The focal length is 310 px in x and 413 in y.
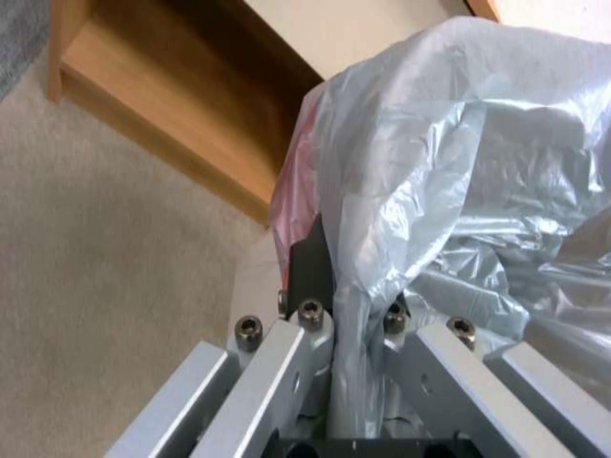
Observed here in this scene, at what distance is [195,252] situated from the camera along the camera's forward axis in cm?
49.2

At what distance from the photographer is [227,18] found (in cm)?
60.8

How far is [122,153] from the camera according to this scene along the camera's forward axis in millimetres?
466

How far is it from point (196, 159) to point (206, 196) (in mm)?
64

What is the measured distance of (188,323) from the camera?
17.83 inches

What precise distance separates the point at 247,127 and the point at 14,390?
0.40m

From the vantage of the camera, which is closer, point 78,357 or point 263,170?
point 78,357

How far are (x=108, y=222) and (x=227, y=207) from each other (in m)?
0.19

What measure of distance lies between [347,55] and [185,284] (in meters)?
0.33

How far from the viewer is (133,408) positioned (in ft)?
1.23

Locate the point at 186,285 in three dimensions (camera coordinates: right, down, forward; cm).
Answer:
(-18.2, 6.4, 46.8)

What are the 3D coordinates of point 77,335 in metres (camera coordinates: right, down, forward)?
(-0.273, 0.095, 0.367)

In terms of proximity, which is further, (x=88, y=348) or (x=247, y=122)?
(x=247, y=122)

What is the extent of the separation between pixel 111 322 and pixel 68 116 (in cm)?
23.0

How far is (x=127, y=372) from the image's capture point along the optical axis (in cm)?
38.4

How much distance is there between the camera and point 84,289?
1.269 ft

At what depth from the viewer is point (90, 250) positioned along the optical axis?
1.325 ft

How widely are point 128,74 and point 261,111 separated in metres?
0.23

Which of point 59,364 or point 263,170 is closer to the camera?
point 59,364

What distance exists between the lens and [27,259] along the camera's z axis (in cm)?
36.2

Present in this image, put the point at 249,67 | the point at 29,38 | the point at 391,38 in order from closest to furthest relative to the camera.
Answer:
the point at 391,38 → the point at 29,38 → the point at 249,67

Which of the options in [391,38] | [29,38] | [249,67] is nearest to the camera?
[391,38]

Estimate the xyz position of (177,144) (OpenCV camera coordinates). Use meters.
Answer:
(-0.194, -0.096, 0.467)
